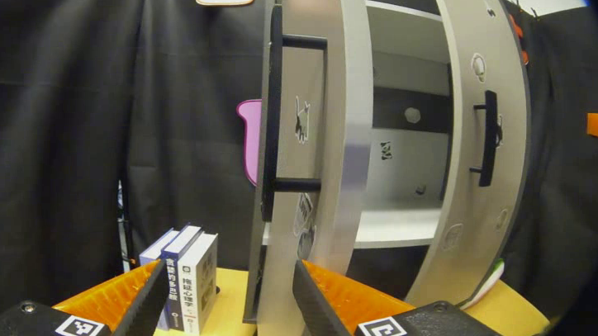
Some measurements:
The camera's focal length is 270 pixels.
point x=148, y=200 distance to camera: 0.66 metres
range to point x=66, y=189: 0.40 metres
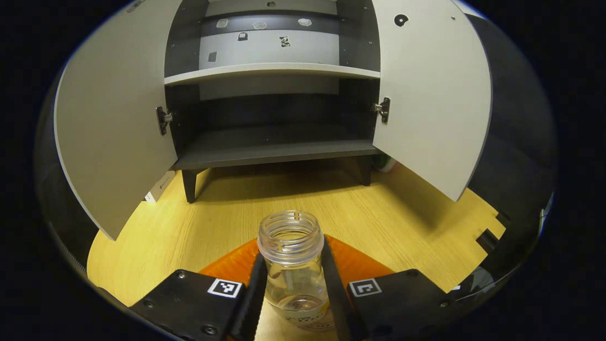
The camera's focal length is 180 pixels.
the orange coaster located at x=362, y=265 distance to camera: 0.10 metres
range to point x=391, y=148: 0.32 metres
